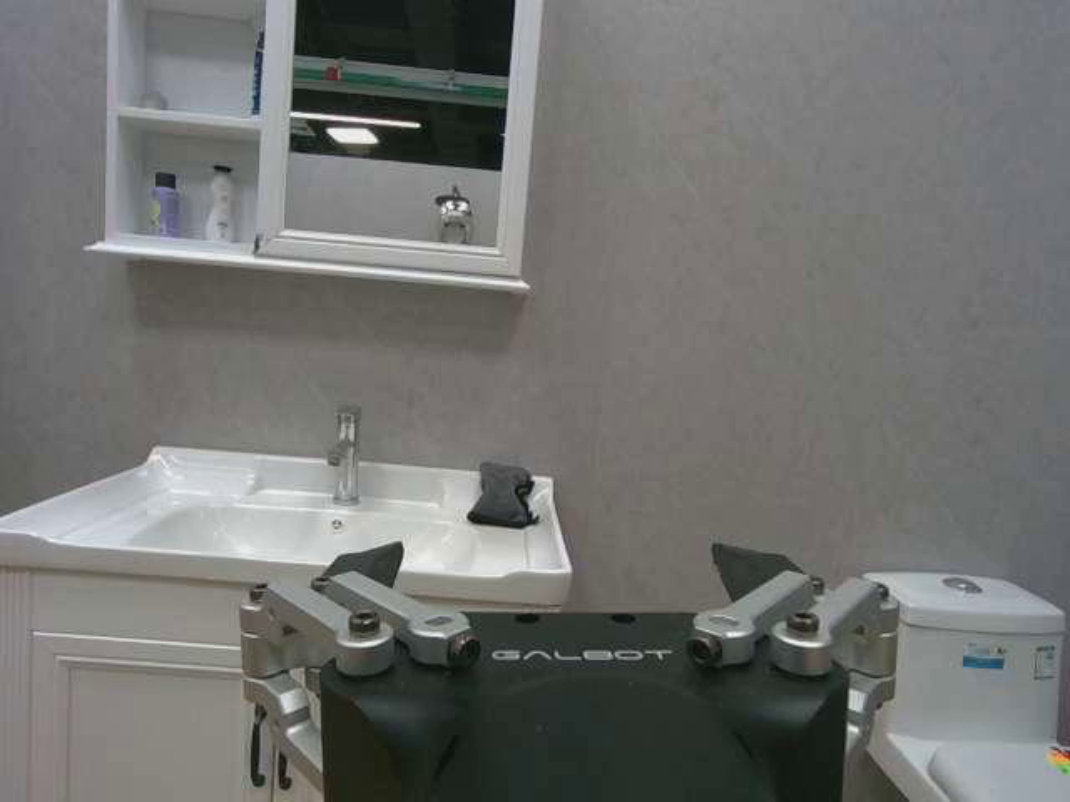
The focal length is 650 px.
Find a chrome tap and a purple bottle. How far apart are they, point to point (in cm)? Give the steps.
Chrome tap: at (343, 455), depth: about 122.5 cm
Purple bottle: at (164, 196), depth: about 117.9 cm
Offset in the image plane: about 57.4 cm
Depth offset = 122.5 - 117.9 = 4.6 cm
Straight-line distance = sqrt(offset in the image plane^2 + depth offset^2) = sqrt(57.4^2 + 4.6^2) = 57.6 cm
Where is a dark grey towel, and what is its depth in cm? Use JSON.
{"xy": [507, 485], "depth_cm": 123.4}
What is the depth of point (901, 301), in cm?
130.2
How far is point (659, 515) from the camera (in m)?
1.34
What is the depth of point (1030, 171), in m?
1.28
